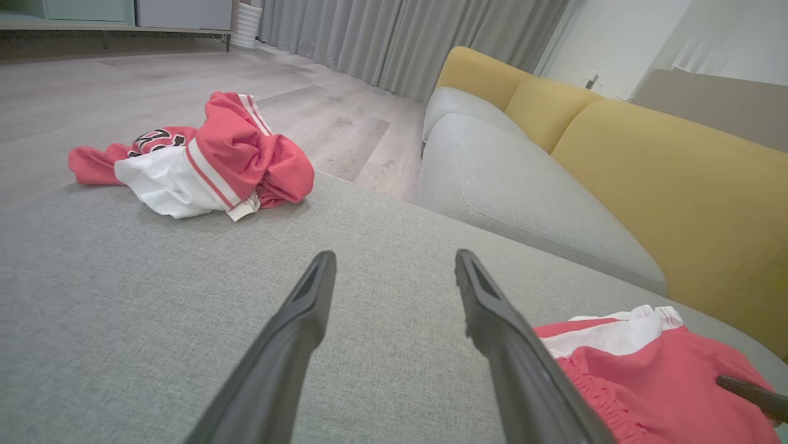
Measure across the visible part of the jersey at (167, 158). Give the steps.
True span ≈ 21.1 cm
Endpoints: (71, 170), (295, 144)
Apparent span = √((295 - 71)² + (170 - 144)²) = 226 px
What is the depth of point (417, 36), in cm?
316.6
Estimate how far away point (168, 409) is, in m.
0.156
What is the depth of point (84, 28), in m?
1.318
